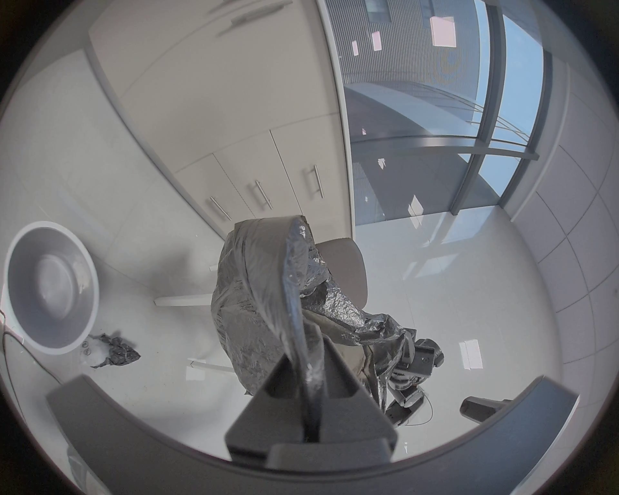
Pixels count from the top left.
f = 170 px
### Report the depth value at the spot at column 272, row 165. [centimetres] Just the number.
55.8

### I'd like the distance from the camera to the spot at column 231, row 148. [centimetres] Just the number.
48.6

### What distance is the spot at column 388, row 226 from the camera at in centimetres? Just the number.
161.1

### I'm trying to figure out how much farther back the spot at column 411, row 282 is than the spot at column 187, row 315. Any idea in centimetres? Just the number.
62.7

